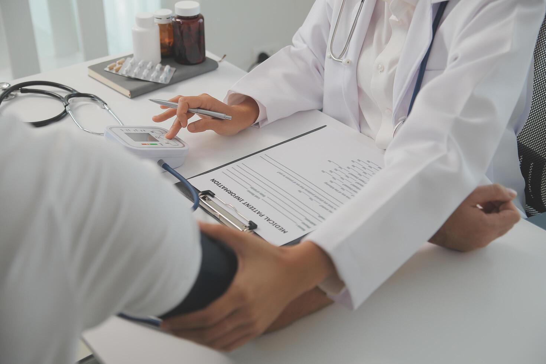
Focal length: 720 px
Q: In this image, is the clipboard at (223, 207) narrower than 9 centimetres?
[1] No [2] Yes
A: [1] No
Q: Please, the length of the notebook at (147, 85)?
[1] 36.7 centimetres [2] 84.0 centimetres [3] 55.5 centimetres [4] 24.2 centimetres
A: [4] 24.2 centimetres
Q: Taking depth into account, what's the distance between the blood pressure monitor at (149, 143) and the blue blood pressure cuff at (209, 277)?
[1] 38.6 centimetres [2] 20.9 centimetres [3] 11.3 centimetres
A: [1] 38.6 centimetres
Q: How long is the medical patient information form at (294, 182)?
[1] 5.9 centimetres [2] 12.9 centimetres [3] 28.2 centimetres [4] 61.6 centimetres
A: [3] 28.2 centimetres
